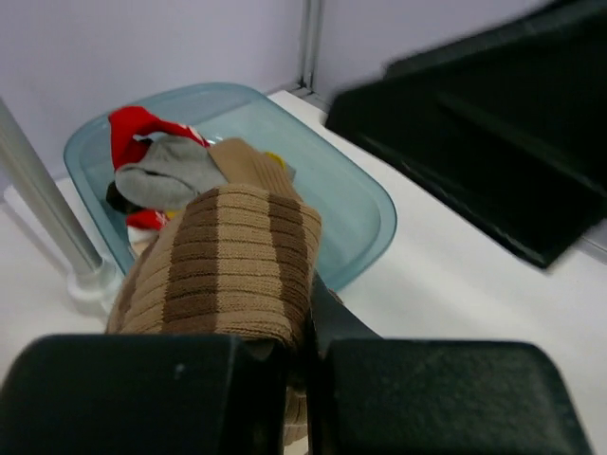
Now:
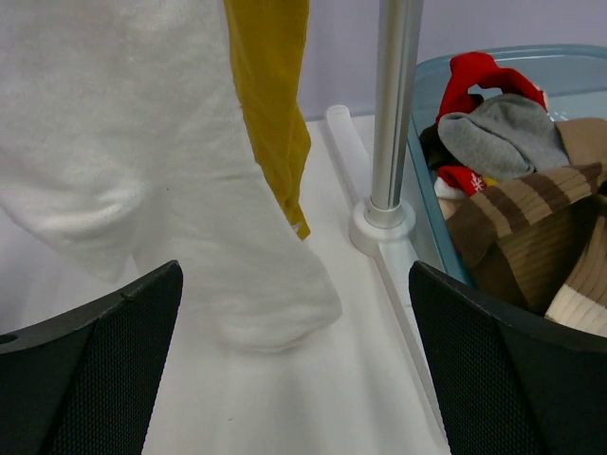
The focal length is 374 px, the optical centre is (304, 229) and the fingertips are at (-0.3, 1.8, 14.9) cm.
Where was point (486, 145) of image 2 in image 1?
[155, 188]
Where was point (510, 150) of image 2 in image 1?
[176, 184]
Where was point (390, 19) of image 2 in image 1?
out of view
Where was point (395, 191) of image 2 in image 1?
[91, 255]
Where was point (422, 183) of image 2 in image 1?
[109, 240]
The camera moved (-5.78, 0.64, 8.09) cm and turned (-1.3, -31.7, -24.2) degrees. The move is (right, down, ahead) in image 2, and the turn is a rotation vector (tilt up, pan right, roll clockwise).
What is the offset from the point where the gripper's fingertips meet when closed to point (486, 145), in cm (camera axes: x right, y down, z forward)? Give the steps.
Match in image 1: (155, 188)
Lens distortion: small
Corrected for the turn = (155, 188) rotated by (1.3, 31.7, 24.2) degrees = (394, 169)
Parallax in x = 394 - 486 = -92 px
Pixels from centre = 394 - 304 = 90 px
Depth = (focal length × move right - pixels from centre × move ahead) / parallax = (374 × (-5.78) - 90 × 8.09) / (-92) = (-2161.72 - 728.1) / (-92) = -2889.82 / (-92) = 31.4 cm
Right of the camera = (x - centre x) × depth / focal length = (486 - 304) × 31.4 / 374 = 15.3 cm
Down from the camera = (y - centre y) × depth / focal length = (145 - 229) × 31.4 / 374 = -7.1 cm
From the fingertips = (right, down, depth) - fingertips = (15.3, -7.1, 31.4) - (-0.3, 1.8, 14.9) = (15.6, -8.9, 16.5) cm
Between the fingers? no
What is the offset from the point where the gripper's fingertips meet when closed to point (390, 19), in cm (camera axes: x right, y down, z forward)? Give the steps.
Match in image 1: out of view, so can't triangulate
Depth by eye ≈ 19.8 cm
Right of the camera ≈ 4.6 cm
Down from the camera ≈ -11.3 cm
From the fingertips = (right, down, depth) - fingertips = (4.6, -11.3, 19.8) - (-0.3, 1.8, 14.9) = (4.9, -13.1, 4.9) cm
Between the fingers? no
